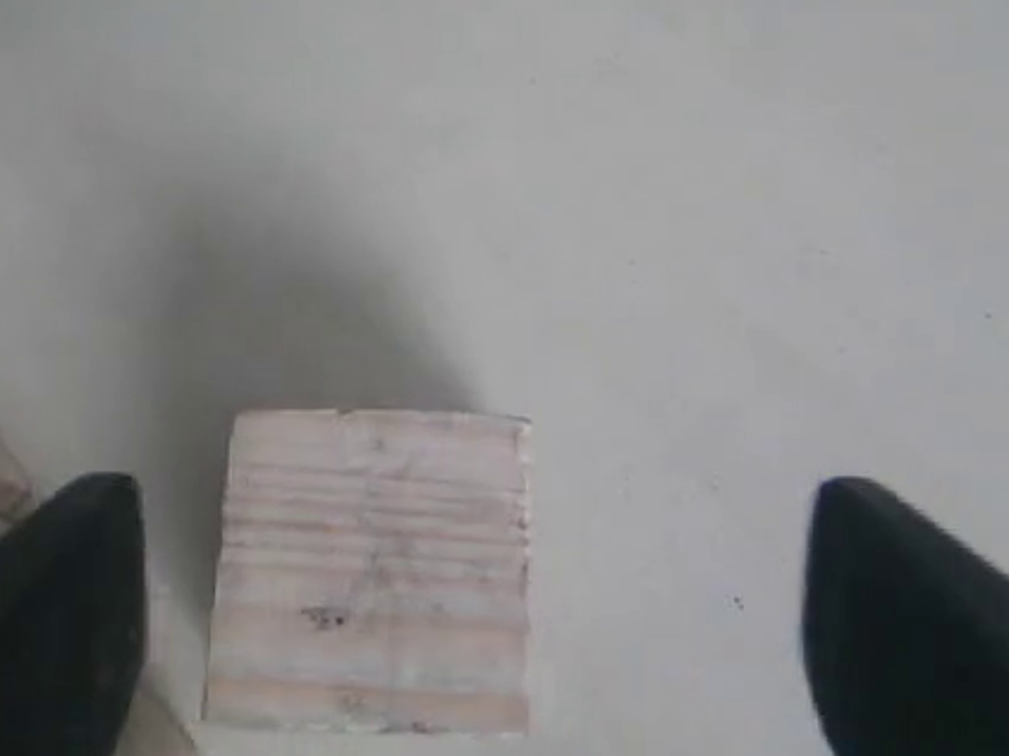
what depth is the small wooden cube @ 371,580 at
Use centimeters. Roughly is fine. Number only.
19

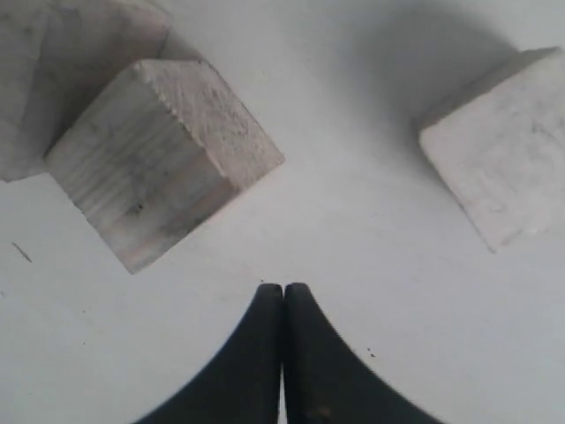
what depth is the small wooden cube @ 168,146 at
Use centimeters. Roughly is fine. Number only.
13

